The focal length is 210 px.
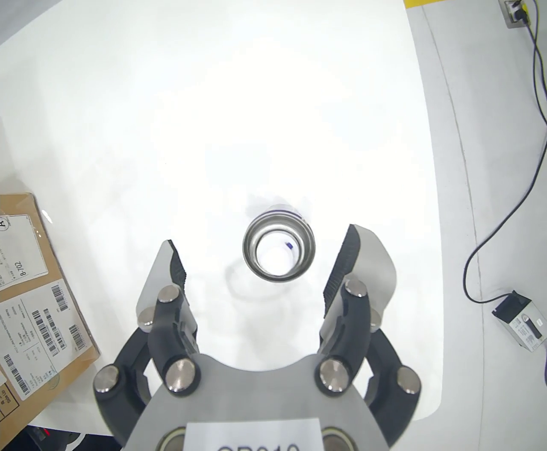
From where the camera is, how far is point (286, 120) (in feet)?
0.646

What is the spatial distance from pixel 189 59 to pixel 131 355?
247 millimetres

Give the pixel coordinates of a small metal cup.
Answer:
(279, 251)

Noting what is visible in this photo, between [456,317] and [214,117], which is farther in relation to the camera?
[456,317]

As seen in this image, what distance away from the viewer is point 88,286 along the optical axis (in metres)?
0.252

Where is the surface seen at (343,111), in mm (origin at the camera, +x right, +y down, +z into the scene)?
(75, -109, 190)

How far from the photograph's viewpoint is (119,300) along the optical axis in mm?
251

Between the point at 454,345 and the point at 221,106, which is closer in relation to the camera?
the point at 221,106

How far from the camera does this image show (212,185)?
21.5 centimetres

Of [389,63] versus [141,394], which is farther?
[389,63]

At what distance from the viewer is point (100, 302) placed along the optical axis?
254mm

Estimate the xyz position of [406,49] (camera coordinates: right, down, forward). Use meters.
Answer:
(0.134, -0.167, 0.175)

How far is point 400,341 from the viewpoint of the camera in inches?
8.82

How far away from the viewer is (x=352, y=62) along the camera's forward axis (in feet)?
0.596

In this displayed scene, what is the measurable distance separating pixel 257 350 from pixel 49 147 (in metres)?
0.345

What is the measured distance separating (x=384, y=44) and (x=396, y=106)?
0.197ft

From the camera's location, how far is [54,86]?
21.3 cm

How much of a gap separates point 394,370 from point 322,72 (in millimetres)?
229
